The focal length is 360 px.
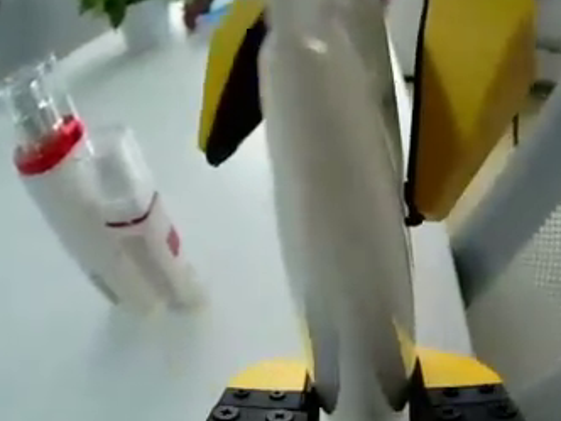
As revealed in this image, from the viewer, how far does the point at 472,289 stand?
22.0cm

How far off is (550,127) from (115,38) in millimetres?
1350

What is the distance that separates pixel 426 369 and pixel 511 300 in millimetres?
151

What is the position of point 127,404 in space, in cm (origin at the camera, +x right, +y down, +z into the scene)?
(-9.7, 11.4, 17.8)

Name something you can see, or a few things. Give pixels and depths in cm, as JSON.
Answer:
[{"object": "white tube", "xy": [332, 124], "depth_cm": 5.8}]

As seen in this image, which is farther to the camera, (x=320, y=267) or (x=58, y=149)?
(x=58, y=149)

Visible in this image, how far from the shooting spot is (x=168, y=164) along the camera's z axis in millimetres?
362

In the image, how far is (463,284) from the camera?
0.23m

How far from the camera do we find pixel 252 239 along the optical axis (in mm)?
263

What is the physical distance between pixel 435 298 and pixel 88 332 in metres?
0.24

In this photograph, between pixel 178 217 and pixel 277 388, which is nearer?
pixel 277 388

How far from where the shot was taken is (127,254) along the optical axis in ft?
0.60

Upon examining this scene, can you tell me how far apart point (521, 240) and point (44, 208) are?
0.910ft

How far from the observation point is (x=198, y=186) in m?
0.32

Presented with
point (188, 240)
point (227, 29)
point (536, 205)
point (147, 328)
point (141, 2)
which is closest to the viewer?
point (227, 29)

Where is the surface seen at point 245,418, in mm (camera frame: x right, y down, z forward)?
(-10, 50, 77)

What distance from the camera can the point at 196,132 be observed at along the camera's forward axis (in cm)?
40.4

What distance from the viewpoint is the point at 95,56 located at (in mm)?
922
